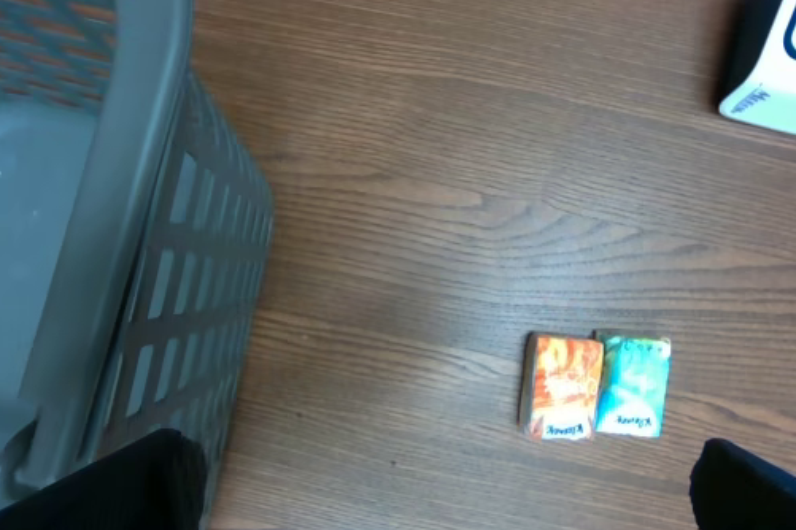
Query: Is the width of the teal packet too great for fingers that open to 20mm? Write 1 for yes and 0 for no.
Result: 1
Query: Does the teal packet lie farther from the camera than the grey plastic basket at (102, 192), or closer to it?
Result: Farther.
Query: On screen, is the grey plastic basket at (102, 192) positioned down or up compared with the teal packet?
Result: Up.
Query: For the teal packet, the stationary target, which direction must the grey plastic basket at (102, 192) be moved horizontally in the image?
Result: Right.
